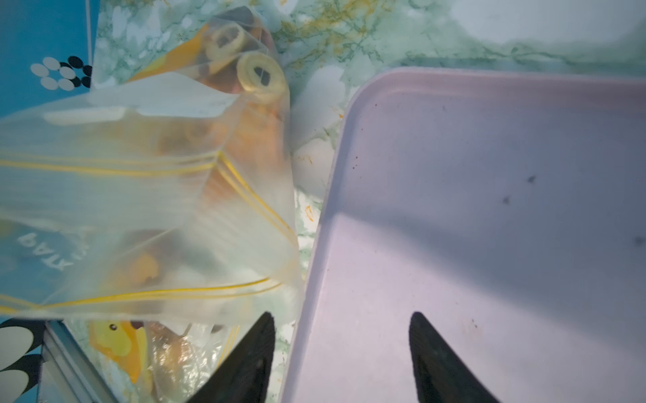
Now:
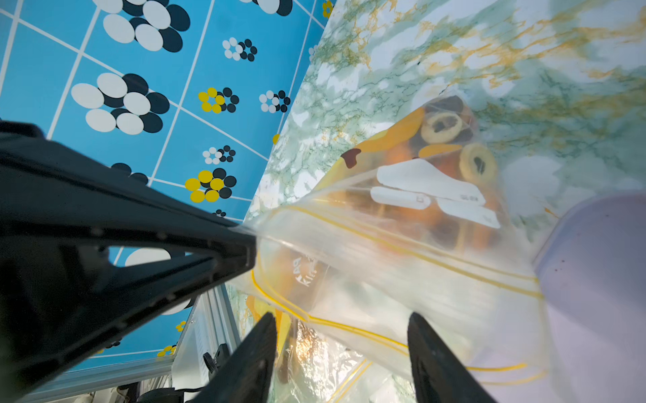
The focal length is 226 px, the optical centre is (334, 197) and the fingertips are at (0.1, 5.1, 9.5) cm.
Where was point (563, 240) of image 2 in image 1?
[352, 138]
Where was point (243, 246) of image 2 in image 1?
out of view
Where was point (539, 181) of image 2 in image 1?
[332, 90]
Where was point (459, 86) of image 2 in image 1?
[255, 8]
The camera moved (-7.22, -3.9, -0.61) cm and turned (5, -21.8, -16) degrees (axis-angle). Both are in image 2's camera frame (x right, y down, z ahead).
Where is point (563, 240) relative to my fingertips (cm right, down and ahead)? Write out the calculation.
In image 1: (352, 138)
Lens distortion: small
With the camera's turn undone = (352, 138) rotated by (-5, 21.8, 16) degrees = (459, 174)
Shift in x = 459 - 563 = -104 px
Pixels from centre = 459 - 334 = 125 px
Depth = (focal length * move right - pixels from centre * move ahead) / shift = (226 * (-7.22) - 125 * (-0.61)) / (-104) = (-1631.72 - (-76.25)) / (-104) = -1555.47 / (-104) = 15.0 cm
Right of the camera = (x - centre x) * depth / focal length = (563 - 334) * 15.0 / 226 = 15.2 cm
Down from the camera = (y - centre y) * depth / focal length = (240 - 197) * 15.0 / 226 = 2.9 cm
From the fingertips = (right, down, depth) - fingertips = (15.2, 2.9, 15.0) - (0.1, 5.1, 9.5) = (15.1, -2.2, 5.5) cm
Is that point where the fingertips would close? no
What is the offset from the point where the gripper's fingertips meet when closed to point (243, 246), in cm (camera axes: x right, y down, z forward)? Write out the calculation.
In image 1: out of view, so can't triangulate
Depth by eye: about 9.6 cm
Right of the camera = (x - centre x) * depth / focal length = (243 - 334) * 9.6 / 226 = -3.9 cm
Down from the camera = (y - centre y) * depth / focal length = (246 - 197) * 9.6 / 226 = 2.1 cm
From the fingertips = (right, down, depth) - fingertips = (-3.9, 2.1, 9.6) - (0.1, 5.1, 9.5) = (-4.0, -3.0, 0.1) cm
Is that point where the fingertips would close? no
